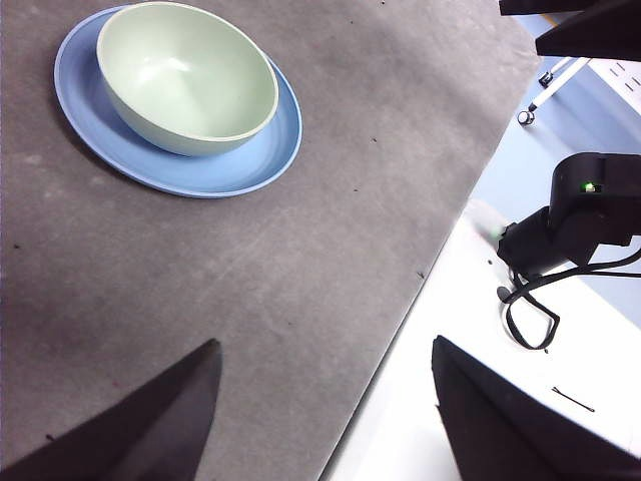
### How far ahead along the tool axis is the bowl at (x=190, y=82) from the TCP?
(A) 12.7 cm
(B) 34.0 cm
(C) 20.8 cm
B

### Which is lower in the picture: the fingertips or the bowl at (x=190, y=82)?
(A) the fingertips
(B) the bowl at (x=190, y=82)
A

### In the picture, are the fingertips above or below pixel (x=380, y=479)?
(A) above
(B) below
A

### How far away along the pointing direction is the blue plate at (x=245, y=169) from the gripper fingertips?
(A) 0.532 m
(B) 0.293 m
B

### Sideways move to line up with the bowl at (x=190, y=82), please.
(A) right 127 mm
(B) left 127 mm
B

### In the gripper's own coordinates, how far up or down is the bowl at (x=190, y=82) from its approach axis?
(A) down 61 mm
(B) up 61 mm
B

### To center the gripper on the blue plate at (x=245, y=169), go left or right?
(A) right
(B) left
B

